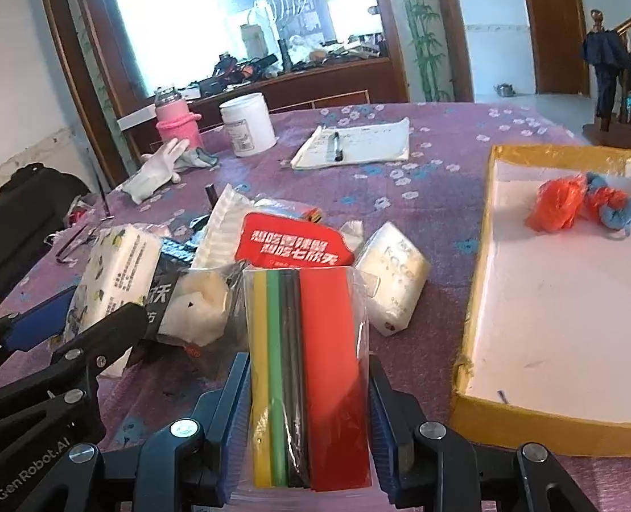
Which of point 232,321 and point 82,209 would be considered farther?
point 82,209

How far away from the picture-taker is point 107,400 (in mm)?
206

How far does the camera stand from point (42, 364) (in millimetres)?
253

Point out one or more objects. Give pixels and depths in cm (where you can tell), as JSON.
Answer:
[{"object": "yellow-rimmed white cardboard tray", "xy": [594, 425]}, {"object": "orange plastic bag", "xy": [557, 203], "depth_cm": 22.7}, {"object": "blue cloth", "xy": [620, 215]}]

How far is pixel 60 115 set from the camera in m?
1.44

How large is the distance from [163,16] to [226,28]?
0.39 metres

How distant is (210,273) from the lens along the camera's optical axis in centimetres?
20.4

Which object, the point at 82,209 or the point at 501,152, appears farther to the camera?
the point at 82,209

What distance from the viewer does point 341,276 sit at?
0.13 metres

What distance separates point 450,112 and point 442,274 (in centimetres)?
49.3

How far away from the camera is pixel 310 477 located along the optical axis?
0.09m

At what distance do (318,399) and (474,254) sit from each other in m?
0.21

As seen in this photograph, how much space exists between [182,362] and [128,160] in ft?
5.71

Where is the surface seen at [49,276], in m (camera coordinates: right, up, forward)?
(-0.400, -0.026, 0.416)

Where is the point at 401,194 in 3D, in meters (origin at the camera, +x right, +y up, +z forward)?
(0.094, 0.067, 0.369)

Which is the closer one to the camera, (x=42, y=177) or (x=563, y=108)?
(x=42, y=177)

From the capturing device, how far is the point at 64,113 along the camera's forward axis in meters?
1.46

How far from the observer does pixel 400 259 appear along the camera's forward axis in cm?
22.7
